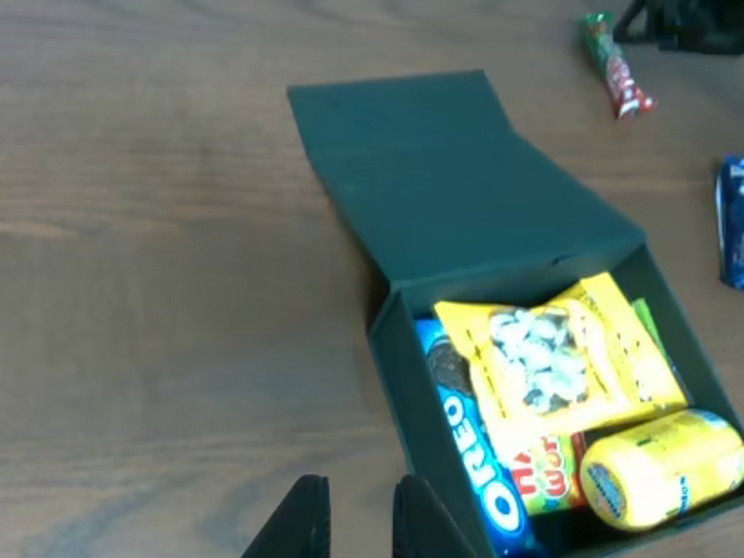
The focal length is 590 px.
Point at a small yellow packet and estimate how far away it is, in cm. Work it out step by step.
Location: (568, 360)
Edges: (548, 302), (578, 431)
Size in pixels = √((578 − 548)² + (431 − 302)²) = 132 px
Actual size ≈ 9.2 cm
Distance from the camera = focal length × actual size / size in pixels = 590 × 9.2 / 132 = 41.1 cm
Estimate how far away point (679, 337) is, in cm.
40.8
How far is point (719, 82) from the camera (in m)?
0.640
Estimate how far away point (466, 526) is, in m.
0.336
